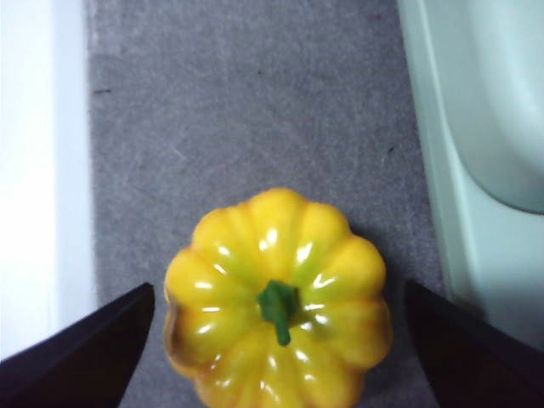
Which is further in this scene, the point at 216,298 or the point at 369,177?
the point at 369,177

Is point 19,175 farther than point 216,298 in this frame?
Yes

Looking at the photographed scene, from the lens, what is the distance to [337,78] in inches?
7.28

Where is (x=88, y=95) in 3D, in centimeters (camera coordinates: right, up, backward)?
(-9.4, 5.3, -19.1)

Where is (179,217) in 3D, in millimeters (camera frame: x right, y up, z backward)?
(-46, -7, -178)

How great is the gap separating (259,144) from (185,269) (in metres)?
0.079

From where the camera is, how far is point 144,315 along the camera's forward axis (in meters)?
0.114

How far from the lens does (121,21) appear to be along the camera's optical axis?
0.196 meters

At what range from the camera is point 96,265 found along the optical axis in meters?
0.177

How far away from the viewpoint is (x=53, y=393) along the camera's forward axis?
0.077m

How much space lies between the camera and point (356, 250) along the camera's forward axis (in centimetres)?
12.5

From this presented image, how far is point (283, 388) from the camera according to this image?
11.4cm

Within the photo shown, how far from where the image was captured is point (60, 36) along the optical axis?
0.197 metres

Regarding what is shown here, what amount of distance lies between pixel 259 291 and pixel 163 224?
77mm

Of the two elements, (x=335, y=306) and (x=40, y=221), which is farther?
(x=40, y=221)

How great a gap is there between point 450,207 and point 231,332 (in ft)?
0.262

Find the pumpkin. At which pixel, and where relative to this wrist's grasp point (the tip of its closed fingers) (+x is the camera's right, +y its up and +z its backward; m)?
(279, 303), offset (-0.001, 0.000, 0.010)

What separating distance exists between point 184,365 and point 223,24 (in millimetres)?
158
